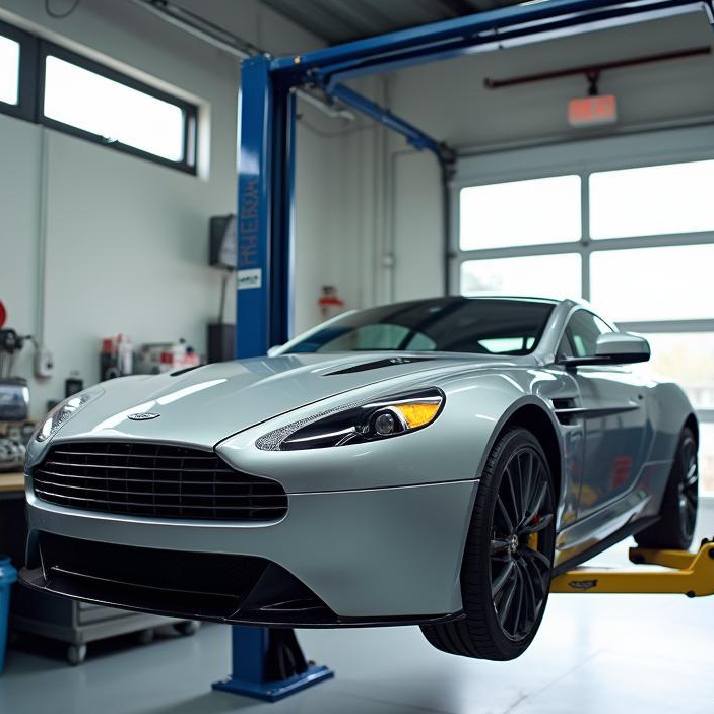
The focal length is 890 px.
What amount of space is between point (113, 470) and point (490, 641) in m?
0.99

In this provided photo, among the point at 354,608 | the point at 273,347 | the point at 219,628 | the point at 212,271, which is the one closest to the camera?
the point at 354,608

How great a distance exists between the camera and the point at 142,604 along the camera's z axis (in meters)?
1.99

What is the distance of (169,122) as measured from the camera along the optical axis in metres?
6.97

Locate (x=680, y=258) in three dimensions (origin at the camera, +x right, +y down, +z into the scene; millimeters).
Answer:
(2677, -810, 7390)

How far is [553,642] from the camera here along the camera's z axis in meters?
4.63

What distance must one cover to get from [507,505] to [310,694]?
1.90m

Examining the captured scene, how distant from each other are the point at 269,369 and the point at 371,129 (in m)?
6.65

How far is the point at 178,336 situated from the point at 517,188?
3.40m

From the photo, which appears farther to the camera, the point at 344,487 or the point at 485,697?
the point at 485,697

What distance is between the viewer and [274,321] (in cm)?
378

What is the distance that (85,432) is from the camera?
2206 mm

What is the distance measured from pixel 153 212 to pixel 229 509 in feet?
16.2

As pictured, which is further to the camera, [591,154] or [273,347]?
[591,154]

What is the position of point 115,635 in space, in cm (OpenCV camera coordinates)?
(-124, 143, 455)

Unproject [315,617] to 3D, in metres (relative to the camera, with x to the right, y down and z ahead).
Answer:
(-0.09, 0.56, 1.90)

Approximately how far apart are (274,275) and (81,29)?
326 cm

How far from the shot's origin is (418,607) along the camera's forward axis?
1960 mm

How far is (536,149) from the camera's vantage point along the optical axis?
798 cm

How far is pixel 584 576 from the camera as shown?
8.97 feet

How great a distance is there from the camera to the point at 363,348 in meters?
3.19

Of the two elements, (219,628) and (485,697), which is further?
(219,628)

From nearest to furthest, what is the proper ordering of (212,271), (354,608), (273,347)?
1. (354,608)
2. (273,347)
3. (212,271)
